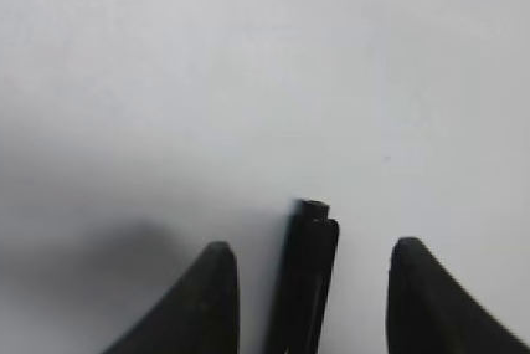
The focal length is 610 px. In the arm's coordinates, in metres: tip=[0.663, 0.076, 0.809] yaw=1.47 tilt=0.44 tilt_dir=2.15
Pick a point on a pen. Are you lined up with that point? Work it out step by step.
Pen: pixel (294, 337)
Going straight down, the gripper lands at: (263, 240)
Error right in the image ≈ 0.005 m
Error up in the image ≈ -0.024 m
Image right, in the arm's axes = (cos(yaw), sin(yaw)) = (cos(1.47), sin(1.47)) = (0.101, 0.995)
Image up, in the arm's axes = (-sin(yaw), cos(yaw)) = (-0.995, 0.101)
Move = error right * image right + error up * image up = 0.005 * (0.101, 0.995) + (-0.024) * (-0.995, 0.101) = (0.024, 0.003) m
New position = tip + move = (0.663, 0.076) + (0.024, 0.003) = (0.687, 0.079) m
Distance to move = sqrt(0.024^2 + 0.003^2) = 0.024 m
Lined up (within 0.02 m)? 0.024 >= 0.02, so no
